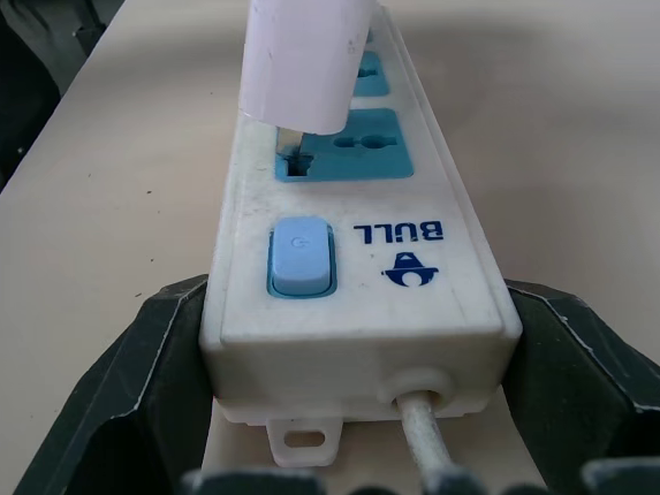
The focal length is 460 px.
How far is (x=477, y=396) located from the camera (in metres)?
0.087

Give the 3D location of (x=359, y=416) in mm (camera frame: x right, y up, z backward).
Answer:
(6, -33, -90)

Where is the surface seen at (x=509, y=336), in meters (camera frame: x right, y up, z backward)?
(0.030, -0.015, -0.077)

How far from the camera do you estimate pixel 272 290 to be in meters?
0.082

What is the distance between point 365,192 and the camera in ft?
0.330

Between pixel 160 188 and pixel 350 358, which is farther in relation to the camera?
pixel 160 188

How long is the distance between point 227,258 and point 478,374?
51mm

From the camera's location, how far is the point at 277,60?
8.4cm

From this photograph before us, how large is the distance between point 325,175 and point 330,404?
5.0cm

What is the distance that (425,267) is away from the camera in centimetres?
8.5

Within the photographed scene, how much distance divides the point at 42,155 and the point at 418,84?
16.3 centimetres

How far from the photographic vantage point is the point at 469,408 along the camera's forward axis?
89 mm

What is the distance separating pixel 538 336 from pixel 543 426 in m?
0.014

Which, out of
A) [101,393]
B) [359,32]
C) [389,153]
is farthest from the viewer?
[389,153]

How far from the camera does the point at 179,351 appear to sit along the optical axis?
69 millimetres

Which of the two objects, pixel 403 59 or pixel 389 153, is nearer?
pixel 389 153

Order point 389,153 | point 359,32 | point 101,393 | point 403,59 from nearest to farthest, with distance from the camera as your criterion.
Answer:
point 101,393, point 359,32, point 389,153, point 403,59

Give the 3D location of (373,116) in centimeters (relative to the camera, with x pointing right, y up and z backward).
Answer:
(1.2, 3.5, -12.2)

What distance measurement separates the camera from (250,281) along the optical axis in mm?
83

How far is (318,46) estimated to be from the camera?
81mm

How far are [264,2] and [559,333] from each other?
0.074 meters

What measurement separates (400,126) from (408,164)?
0.057 ft
